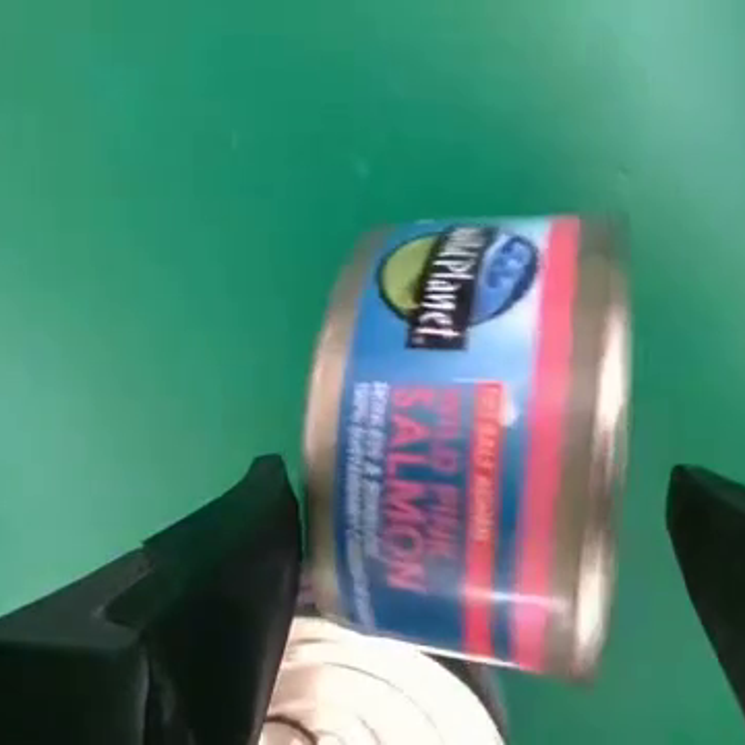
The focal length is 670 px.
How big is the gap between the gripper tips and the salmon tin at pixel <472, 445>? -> roughly 2.7 centimetres
